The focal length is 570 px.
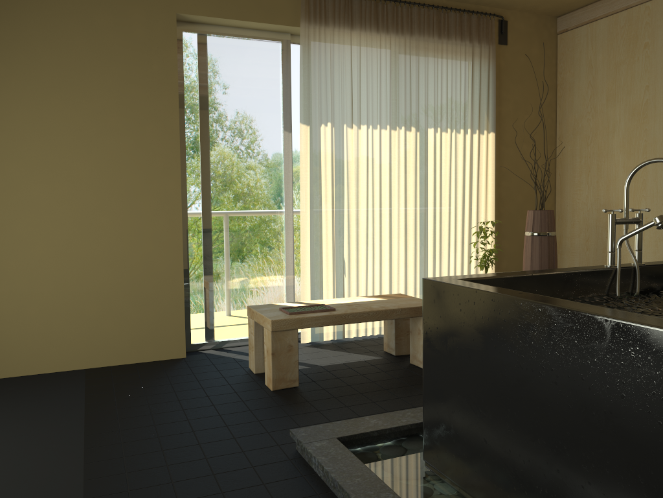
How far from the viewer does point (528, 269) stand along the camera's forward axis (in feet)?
13.7

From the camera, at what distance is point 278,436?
8.42 feet

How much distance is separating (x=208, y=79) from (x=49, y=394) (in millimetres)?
2294

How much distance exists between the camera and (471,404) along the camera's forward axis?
191 cm

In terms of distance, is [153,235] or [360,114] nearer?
[153,235]

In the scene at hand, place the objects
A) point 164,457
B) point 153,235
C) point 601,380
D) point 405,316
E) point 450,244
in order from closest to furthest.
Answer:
point 601,380
point 164,457
point 405,316
point 153,235
point 450,244

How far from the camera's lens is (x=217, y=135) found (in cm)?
412

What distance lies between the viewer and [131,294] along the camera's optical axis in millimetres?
3784

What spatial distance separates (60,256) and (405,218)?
8.12ft

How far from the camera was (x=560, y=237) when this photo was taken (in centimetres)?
512

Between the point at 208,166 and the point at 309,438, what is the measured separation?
235cm

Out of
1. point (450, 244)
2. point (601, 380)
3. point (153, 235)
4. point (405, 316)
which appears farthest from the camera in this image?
point (450, 244)

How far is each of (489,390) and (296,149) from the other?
2926 millimetres

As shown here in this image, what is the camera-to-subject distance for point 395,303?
3.67 m

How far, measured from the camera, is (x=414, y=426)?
2493 millimetres

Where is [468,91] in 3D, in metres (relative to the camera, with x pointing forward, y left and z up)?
(4.68, -1.12, 1.21)

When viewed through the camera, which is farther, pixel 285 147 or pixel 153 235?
pixel 285 147

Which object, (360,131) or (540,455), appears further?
(360,131)

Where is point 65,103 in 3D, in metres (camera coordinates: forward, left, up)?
(3.57, 1.66, 0.85)

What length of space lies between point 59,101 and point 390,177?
2.35 metres

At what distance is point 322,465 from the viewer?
2.10m

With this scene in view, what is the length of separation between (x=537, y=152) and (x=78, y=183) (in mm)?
3724

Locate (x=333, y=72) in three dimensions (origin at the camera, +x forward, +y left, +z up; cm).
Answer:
(422, -2, 123)
